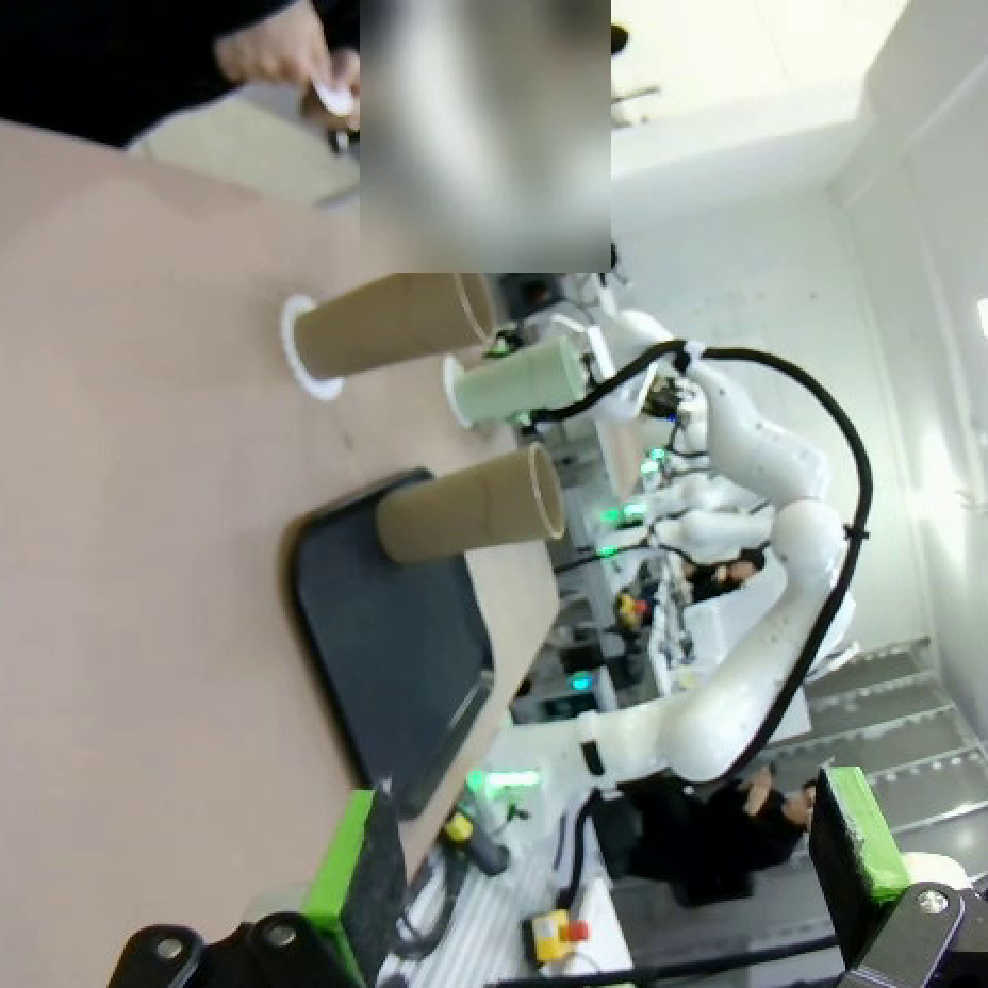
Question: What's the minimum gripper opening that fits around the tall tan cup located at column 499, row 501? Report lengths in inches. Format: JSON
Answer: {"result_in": 2.7}

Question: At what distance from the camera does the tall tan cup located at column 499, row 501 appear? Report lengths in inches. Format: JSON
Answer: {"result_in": 26.1}

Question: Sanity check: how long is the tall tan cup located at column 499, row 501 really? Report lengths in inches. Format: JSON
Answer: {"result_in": 6.7}

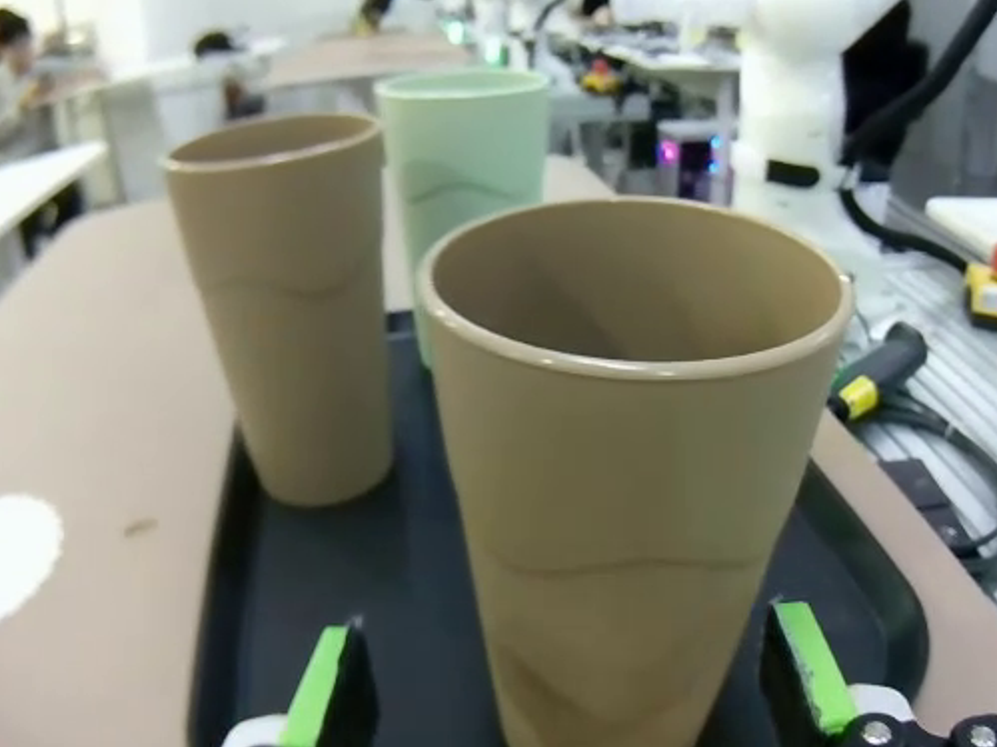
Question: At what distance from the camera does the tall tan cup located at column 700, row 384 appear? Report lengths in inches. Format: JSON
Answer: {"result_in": 4.3}

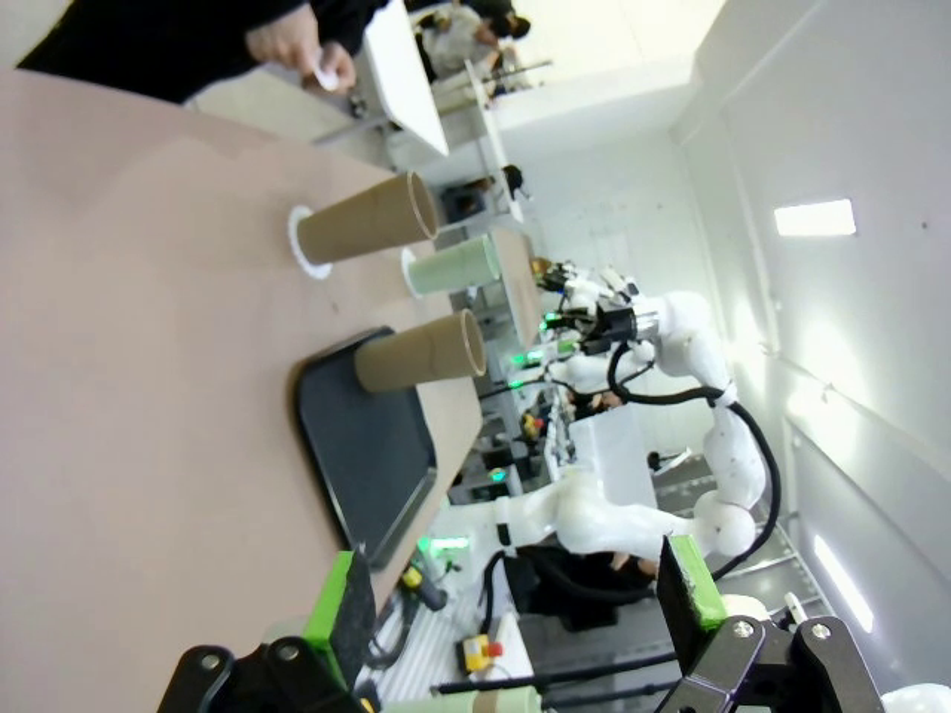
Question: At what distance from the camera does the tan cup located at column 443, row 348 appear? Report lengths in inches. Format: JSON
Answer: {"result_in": 26.1}

